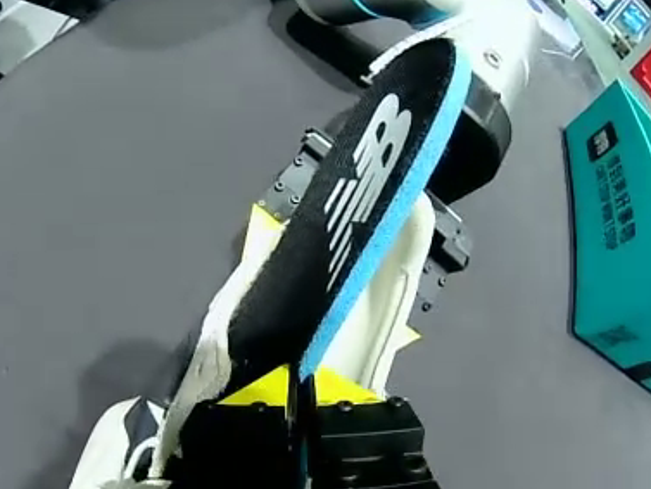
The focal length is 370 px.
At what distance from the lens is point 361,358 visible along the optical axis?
157mm

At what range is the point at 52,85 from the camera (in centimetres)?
23.8

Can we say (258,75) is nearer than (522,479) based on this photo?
No

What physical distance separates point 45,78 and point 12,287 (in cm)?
20.1

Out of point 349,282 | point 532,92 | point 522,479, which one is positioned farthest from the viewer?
point 532,92

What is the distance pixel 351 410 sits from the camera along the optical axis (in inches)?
3.36

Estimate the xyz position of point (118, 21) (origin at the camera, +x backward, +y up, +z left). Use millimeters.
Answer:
(-291, 238, 218)

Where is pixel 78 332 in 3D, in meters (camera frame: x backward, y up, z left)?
(-0.181, -0.055, 0.148)

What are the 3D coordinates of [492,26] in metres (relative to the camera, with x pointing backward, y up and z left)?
(-0.244, 0.179, -0.144)

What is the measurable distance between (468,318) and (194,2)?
17.11 inches

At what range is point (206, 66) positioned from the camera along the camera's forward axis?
298 mm

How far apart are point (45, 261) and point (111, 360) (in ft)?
0.26

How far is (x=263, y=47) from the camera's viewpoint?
0.33 metres

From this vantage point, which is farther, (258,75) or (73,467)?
(258,75)

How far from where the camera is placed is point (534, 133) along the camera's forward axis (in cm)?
44.3

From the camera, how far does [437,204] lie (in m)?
0.22

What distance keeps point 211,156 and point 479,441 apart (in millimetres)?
300

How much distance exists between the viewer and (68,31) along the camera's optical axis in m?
0.27

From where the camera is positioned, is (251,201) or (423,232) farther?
(251,201)

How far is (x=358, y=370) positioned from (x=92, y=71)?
12.82 inches

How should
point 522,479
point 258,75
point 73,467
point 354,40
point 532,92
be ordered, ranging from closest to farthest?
1. point 73,467
2. point 522,479
3. point 258,75
4. point 354,40
5. point 532,92

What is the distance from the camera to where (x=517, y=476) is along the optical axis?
229mm

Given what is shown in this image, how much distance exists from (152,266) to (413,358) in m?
0.19
